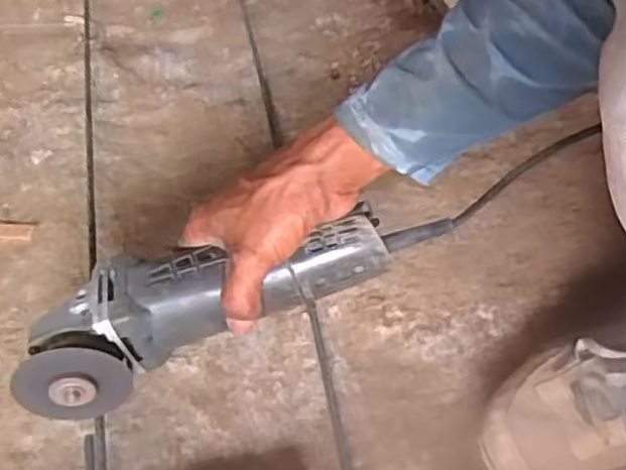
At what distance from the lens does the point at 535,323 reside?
0.549 metres

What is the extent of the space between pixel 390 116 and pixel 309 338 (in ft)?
0.741

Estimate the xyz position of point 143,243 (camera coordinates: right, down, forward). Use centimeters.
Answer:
(-16.2, 0.8, 67.4)

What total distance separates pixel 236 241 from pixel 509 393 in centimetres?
21.6

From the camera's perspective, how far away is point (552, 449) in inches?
17.57

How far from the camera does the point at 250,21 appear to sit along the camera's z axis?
102.8cm

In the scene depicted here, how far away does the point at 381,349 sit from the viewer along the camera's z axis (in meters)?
0.556

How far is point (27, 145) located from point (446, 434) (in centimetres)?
56.0

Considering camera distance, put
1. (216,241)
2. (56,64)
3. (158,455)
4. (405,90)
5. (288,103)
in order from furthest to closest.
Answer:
(56,64) > (288,103) > (158,455) > (216,241) > (405,90)

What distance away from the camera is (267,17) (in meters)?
1.029

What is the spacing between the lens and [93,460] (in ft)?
1.550

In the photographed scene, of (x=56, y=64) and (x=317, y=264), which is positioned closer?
(x=317, y=264)

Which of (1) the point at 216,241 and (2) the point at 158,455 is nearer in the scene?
(1) the point at 216,241

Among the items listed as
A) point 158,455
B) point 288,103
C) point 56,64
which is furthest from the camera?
point 56,64

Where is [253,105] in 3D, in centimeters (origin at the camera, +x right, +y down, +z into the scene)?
(-7.0, -15.4, 83.5)

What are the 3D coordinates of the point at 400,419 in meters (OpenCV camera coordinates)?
(0.066, 0.137, 0.512)

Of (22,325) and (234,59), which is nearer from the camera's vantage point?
(22,325)

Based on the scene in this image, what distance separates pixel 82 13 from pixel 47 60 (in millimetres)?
128

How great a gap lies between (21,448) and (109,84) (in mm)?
485

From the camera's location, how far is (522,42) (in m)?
0.386

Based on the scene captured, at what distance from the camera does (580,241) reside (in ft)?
1.986

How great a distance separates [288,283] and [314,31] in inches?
23.09

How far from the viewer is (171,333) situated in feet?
1.534
